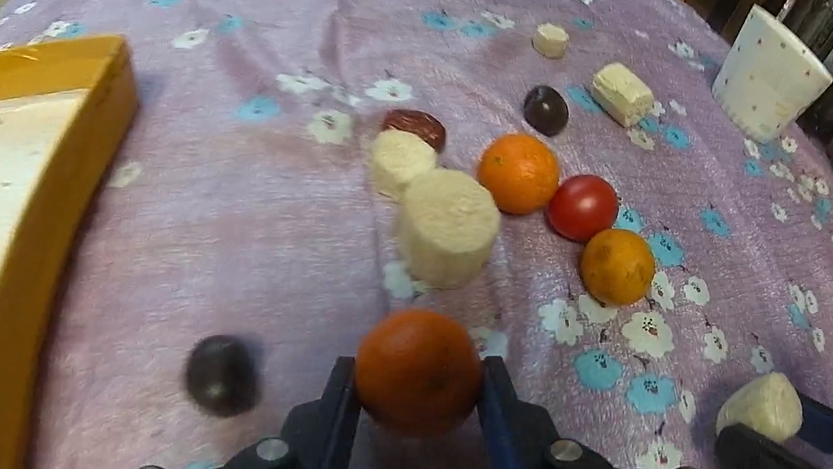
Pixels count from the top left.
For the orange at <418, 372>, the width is 33 millimeters.
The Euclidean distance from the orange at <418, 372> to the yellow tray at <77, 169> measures 160 millimeters.
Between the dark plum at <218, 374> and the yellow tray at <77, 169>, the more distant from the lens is the yellow tray.
